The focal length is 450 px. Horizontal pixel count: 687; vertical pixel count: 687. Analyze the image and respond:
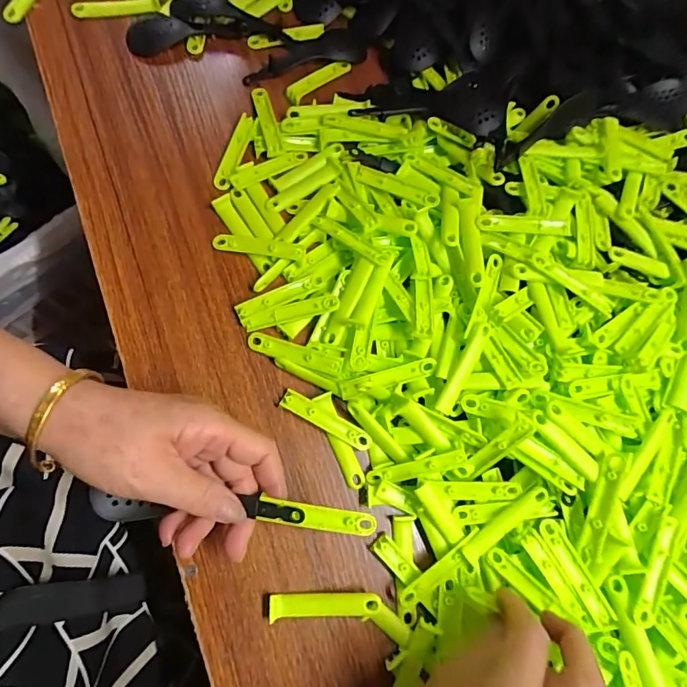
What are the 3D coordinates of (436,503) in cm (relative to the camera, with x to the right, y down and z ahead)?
(6.8, 11.8, 33.3)

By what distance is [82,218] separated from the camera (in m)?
0.361

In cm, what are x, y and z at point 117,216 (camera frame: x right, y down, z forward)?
(-18.5, -10.4, 36.8)

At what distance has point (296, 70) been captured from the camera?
42.8 cm

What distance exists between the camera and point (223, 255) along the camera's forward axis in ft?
1.221

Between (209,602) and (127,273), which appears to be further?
(127,273)

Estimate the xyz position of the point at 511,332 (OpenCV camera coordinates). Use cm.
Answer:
(13.0, -0.8, 34.9)

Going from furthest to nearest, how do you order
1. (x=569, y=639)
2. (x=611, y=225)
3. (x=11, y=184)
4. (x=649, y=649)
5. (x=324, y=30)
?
(x=11, y=184)
(x=324, y=30)
(x=611, y=225)
(x=649, y=649)
(x=569, y=639)

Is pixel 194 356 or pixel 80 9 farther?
pixel 80 9

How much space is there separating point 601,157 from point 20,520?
0.548m

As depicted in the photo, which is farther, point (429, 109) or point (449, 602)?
point (429, 109)

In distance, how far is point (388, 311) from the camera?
368mm

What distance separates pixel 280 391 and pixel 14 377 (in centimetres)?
16.9

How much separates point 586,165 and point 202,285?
1.158 feet

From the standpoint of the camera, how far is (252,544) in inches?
12.64

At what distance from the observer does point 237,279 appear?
14.59 inches

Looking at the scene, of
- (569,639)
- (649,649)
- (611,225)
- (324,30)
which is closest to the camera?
(569,639)

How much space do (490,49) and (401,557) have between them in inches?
18.83

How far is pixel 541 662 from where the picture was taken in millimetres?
247

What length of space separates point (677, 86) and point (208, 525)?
0.575 m

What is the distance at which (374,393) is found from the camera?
1.145 feet

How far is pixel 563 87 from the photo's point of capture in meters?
0.429

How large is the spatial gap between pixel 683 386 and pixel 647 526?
0.353ft
